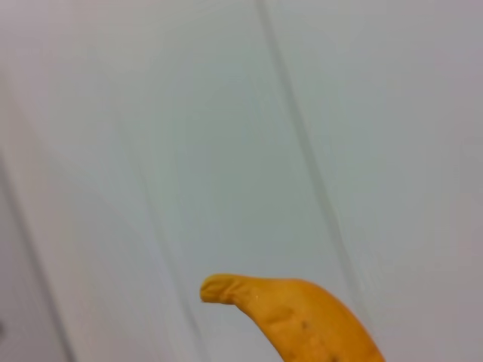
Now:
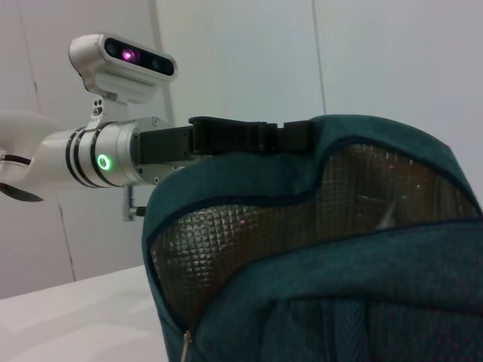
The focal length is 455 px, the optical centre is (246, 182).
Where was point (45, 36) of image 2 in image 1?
out of view
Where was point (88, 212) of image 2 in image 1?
out of view
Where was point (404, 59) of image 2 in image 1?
[208, 220]
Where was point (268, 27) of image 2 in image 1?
[96, 182]
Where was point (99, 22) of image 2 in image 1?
out of view
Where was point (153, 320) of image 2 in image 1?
out of view
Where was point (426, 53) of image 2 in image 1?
[222, 218]
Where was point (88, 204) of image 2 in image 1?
out of view
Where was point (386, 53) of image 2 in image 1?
[194, 215]
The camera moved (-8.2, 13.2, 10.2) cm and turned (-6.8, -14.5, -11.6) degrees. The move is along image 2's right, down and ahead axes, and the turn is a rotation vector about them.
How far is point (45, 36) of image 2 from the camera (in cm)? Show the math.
Match in image 1: out of view, so can't triangulate
Depth by eye: about 120.7 cm
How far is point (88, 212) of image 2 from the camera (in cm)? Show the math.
Match in image 1: out of view, so can't triangulate
Depth by eye: about 128.0 cm
